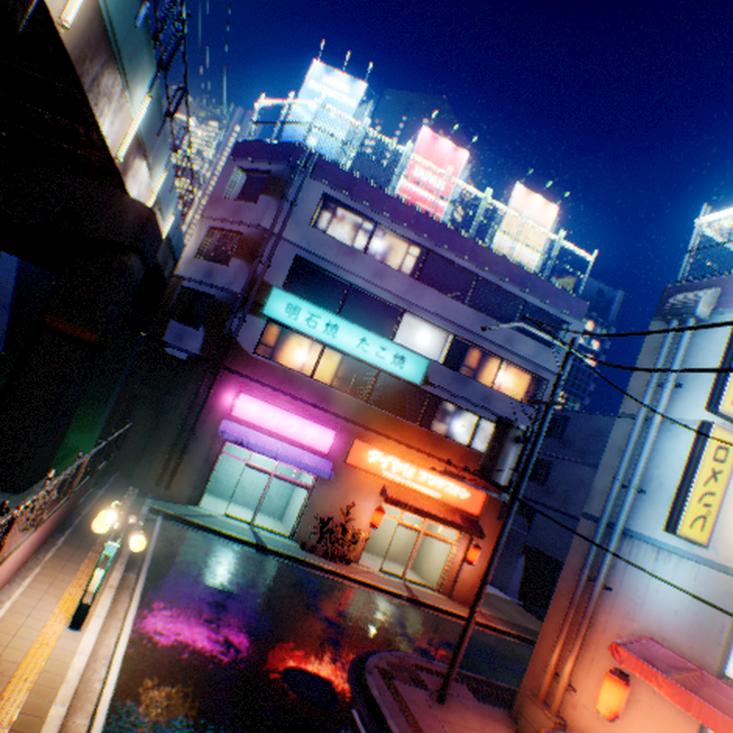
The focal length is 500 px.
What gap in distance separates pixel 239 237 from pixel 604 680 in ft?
64.6

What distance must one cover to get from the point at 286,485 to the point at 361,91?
19134 mm

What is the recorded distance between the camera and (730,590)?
34.2ft

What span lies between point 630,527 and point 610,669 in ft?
11.1

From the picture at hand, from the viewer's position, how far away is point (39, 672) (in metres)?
7.42

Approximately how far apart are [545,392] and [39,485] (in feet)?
71.1

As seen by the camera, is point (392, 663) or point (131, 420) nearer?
point (392, 663)

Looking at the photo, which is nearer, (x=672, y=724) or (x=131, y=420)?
(x=672, y=724)

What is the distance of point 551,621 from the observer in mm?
13798

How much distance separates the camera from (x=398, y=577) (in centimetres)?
2303

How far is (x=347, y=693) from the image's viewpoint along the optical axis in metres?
11.5

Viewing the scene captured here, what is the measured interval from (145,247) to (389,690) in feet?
47.3

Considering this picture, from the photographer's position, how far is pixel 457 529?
2286 centimetres

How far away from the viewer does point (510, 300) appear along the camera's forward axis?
82.7 ft

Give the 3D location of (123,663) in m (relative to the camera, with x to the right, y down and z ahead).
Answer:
(-4.51, 5.50, 8.89)

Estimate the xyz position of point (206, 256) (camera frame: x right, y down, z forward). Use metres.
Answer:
(-7.37, -5.05, 22.38)

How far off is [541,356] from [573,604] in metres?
14.0

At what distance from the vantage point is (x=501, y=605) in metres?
26.6

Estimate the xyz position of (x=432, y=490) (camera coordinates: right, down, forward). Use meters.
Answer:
(2.98, 5.70, 23.24)

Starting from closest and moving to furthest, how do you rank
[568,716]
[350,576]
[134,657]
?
[134,657] → [568,716] → [350,576]

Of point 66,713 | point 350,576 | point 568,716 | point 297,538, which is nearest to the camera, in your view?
point 66,713

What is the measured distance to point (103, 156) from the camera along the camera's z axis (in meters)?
12.3
